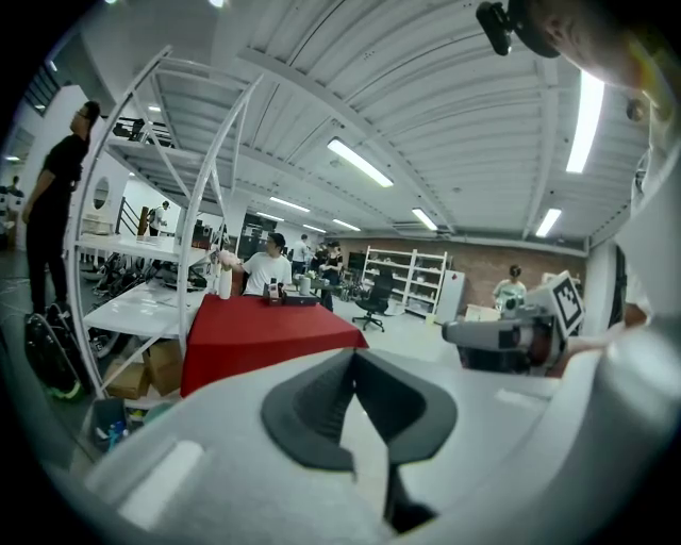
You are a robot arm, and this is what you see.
(1) How far is point (x=364, y=323) from where the picture was taken in metres? Answer in a sentence.
Solution: It's roughly 3.19 meters from the lens.
(2) Do you have the table in sight? Yes or no?
Solution: yes
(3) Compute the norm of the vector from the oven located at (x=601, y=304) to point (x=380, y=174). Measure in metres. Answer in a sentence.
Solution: I can't find the oven in this picture.
